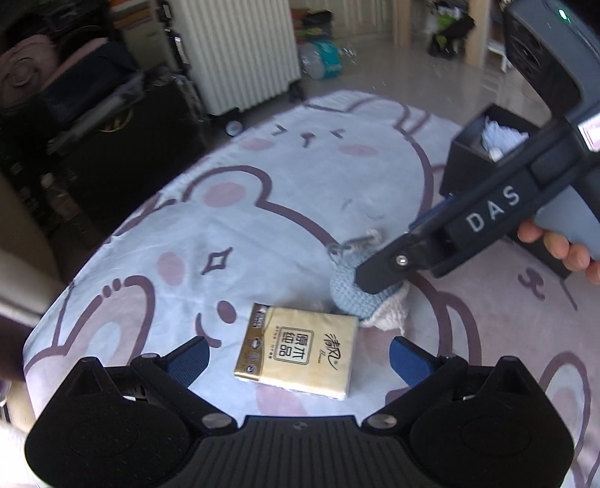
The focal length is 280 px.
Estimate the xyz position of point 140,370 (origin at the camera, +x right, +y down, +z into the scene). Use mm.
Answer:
(-54, 32, 80)

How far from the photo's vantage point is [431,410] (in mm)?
60

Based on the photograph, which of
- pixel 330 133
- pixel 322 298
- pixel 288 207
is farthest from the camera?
pixel 330 133

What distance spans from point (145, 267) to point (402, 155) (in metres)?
0.33

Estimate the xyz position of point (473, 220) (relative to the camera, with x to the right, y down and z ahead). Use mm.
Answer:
(62, -19, 84)

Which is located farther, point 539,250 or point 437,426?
point 539,250

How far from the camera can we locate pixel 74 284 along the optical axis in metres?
0.26

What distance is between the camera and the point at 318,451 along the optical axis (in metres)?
0.05

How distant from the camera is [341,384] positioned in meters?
0.16

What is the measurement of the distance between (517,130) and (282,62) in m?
0.70

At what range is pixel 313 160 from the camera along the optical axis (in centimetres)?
32.3

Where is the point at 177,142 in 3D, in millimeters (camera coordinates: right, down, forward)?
(-289, -314, 567)

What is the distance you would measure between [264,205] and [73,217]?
0.49 meters

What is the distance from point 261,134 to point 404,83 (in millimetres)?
897

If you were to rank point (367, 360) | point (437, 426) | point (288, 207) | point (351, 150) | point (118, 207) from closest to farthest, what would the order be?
point (437, 426)
point (367, 360)
point (288, 207)
point (351, 150)
point (118, 207)

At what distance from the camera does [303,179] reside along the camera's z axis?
0.30 metres

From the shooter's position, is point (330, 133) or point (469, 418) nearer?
point (469, 418)

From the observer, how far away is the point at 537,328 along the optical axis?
17.4 cm

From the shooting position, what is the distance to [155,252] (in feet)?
0.89

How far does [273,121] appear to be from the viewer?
14.86 inches

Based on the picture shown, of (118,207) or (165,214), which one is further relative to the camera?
(118,207)

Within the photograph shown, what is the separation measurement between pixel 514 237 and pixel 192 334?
32.0cm

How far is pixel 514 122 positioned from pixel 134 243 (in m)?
0.53
